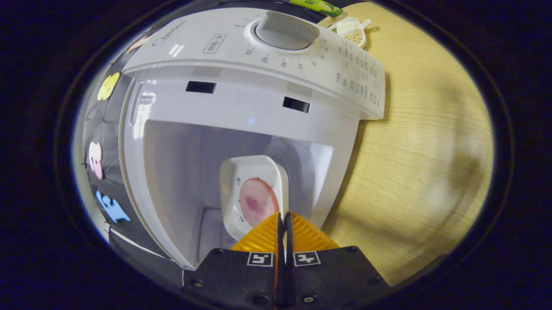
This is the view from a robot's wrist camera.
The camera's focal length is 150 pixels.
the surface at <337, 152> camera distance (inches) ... 6
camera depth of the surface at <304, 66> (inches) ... 3
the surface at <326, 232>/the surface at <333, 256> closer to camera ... surface at <333, 256>
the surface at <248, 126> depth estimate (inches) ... 4
